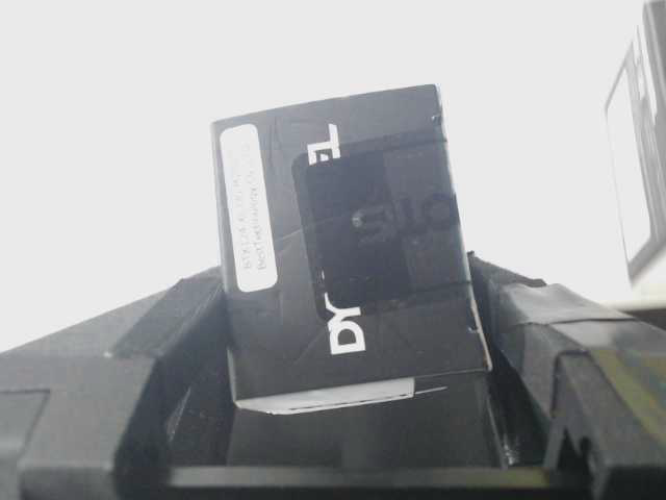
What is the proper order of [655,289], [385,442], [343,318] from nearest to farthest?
[343,318] < [655,289] < [385,442]

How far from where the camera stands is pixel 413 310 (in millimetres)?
122

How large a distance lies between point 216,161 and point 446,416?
200mm

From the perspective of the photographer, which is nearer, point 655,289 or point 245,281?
point 245,281

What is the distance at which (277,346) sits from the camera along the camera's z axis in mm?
124

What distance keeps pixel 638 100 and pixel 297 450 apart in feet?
0.67

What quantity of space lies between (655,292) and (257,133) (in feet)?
0.39

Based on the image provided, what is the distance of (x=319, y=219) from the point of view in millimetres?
129

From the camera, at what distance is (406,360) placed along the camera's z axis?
120mm

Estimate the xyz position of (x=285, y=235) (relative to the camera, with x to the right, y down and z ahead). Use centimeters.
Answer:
(-0.8, -0.5, 12.9)

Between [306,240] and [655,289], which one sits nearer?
[306,240]

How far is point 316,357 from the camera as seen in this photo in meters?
0.12

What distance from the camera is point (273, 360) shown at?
0.406ft

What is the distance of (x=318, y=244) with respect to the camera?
12.8cm

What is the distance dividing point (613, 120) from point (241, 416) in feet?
0.66

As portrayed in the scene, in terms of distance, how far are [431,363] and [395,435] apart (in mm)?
190

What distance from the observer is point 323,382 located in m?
0.12

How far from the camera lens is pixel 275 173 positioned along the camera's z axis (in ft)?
0.43

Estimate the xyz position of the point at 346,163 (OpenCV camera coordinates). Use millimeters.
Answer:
(3, -19, 131)

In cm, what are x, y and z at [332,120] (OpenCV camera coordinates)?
(0.1, -2.7, 13.4)

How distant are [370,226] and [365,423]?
0.19 metres

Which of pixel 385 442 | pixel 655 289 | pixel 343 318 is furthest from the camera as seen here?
pixel 385 442
